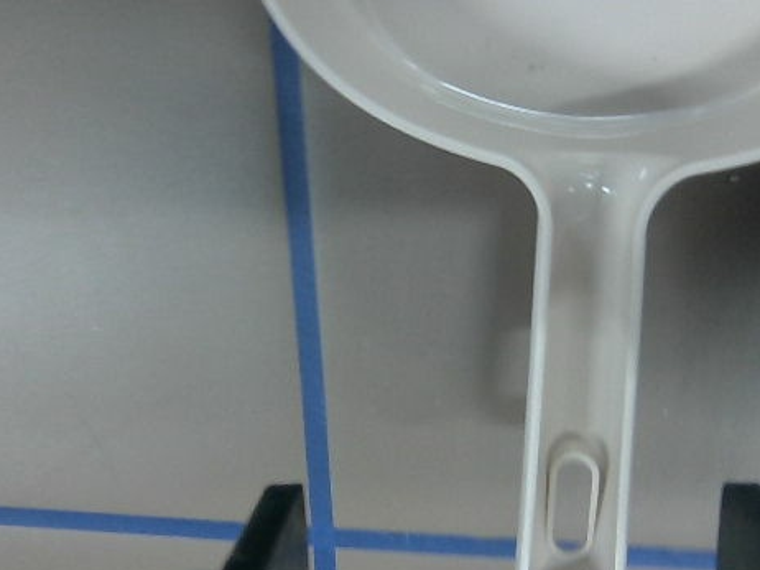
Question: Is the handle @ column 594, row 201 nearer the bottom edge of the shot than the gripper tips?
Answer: no

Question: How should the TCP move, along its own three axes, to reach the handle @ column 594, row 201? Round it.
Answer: 3 cm to the right, 6 cm up, 8 cm forward

